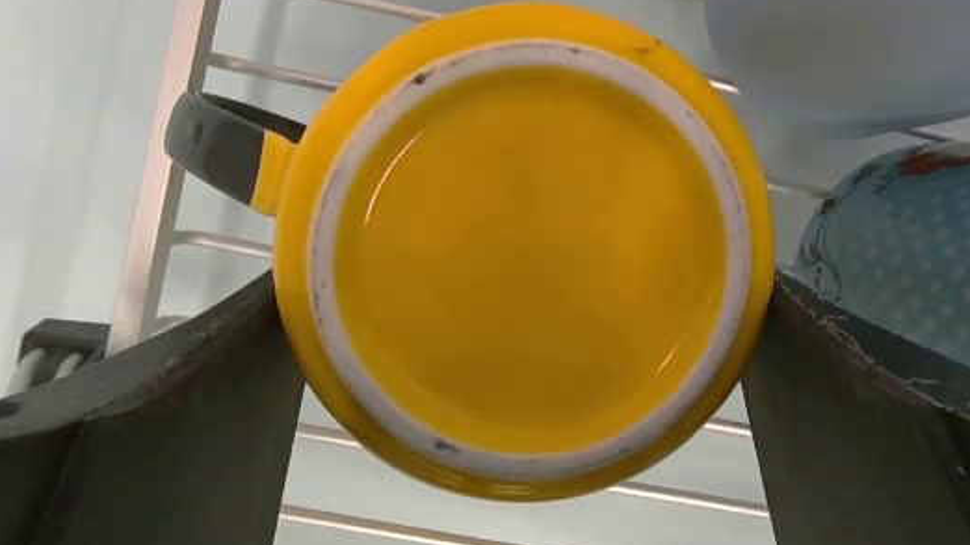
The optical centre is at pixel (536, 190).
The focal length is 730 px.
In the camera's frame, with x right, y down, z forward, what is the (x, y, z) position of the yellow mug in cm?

(-0.2, 0.7, 11.9)

